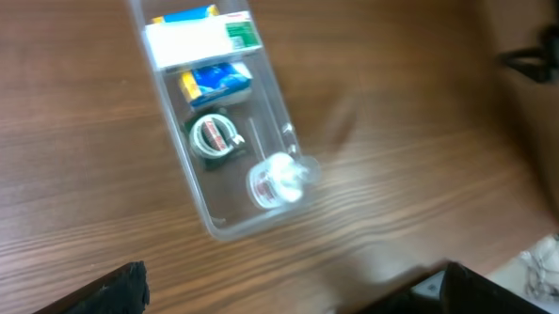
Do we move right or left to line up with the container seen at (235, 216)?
left
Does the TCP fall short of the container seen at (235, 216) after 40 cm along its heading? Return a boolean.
False
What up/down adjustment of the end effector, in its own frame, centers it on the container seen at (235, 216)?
16.9 cm down
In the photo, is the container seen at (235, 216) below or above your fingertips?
Above
